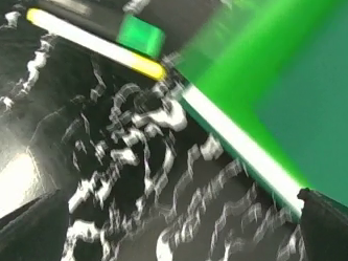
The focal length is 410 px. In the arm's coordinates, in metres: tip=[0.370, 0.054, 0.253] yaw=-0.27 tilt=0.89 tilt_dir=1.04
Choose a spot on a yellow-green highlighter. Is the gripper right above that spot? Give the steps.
Yellow-green highlighter: at (93, 45)
Spot straight below the gripper: (105, 160)
Offset right in the picture ≈ -0.011 m
Offset up in the picture ≈ 0.103 m
Picture right, in the arm's axes = (cos(yaw), sin(yaw)) = (cos(-0.27), sin(-0.27)) = (0.964, -0.267)
Picture up, in the arm's axes = (-sin(yaw), cos(yaw)) = (0.267, 0.964)
Move = offset right × picture right + offset up × picture up = -0.011 × (0.964, -0.267) + 0.103 × (0.267, 0.964) = (0.017, 0.102) m
New position = tip + move = (0.370, 0.054) + (0.017, 0.102) = (0.387, 0.156) m
Length of the move = √(0.017² + 0.102²) = 0.103 m
Lined up (within 0.02 m)? 0.103 ≥ 0.02, so no
